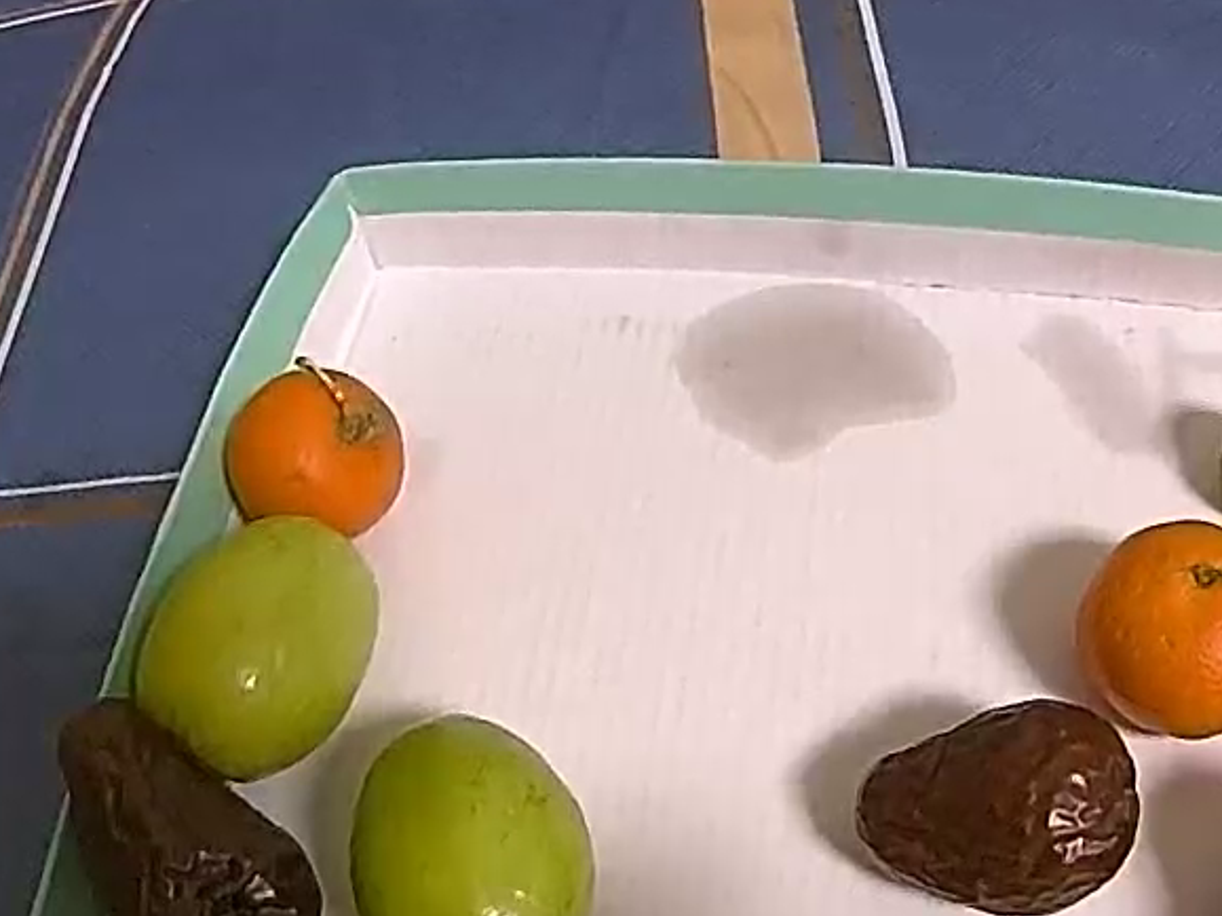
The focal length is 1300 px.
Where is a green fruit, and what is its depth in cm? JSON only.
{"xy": [469, 855], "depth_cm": 18.7}
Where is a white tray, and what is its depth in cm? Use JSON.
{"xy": [773, 465], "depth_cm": 26.2}
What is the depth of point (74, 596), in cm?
26.0
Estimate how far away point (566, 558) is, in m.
0.253
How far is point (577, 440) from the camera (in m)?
0.268
